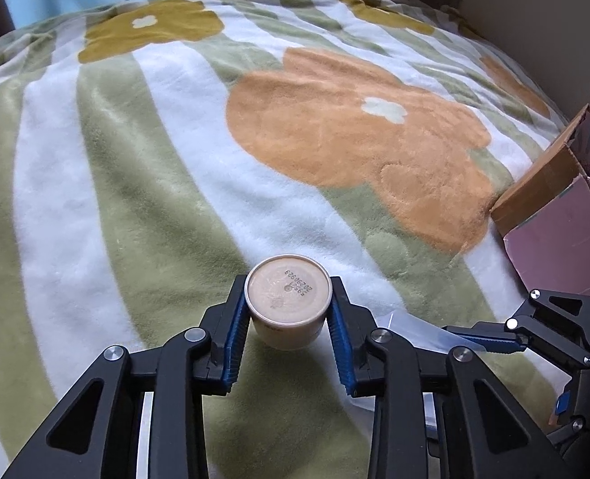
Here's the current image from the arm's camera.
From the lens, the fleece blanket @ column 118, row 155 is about 6.3in away.
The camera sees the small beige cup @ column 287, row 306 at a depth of 4.1in.
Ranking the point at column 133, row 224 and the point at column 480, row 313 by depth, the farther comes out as the point at column 480, row 313.
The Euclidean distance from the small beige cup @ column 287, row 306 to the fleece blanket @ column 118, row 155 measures 6.2in.
